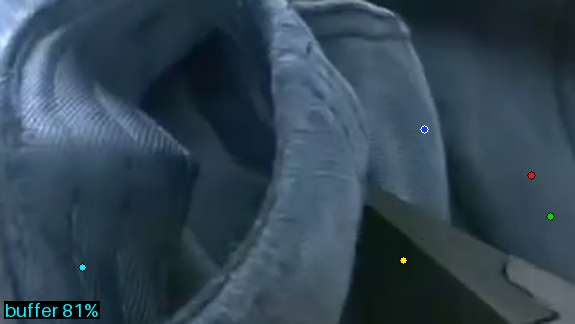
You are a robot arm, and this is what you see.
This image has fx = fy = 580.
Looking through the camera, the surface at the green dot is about 13 cm away.
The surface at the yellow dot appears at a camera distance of 9 cm.
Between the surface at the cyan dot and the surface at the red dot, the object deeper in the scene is the surface at the red dot.
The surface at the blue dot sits 12 cm from the camera.
